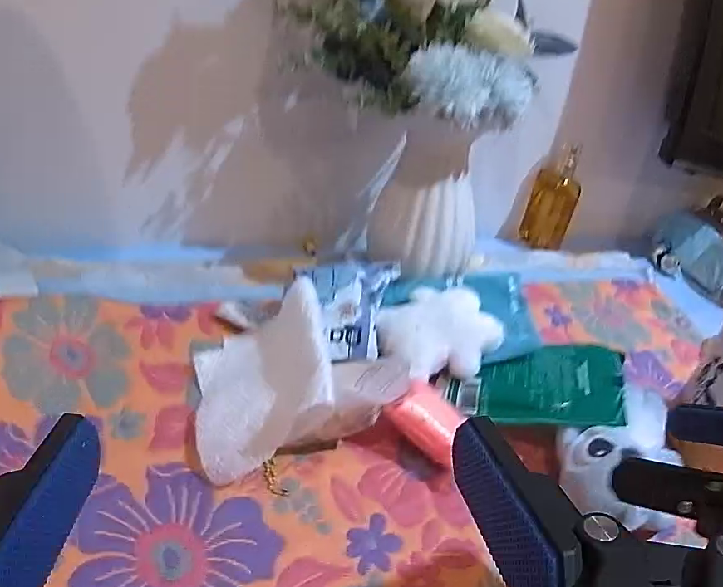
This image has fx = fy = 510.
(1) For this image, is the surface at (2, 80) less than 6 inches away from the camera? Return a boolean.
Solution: False
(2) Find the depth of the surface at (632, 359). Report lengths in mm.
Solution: 445 millimetres.
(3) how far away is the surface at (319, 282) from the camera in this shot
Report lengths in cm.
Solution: 36.0 centimetres.
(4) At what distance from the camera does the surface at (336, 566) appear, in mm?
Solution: 245 millimetres.
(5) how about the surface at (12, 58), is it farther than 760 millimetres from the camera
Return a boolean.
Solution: False
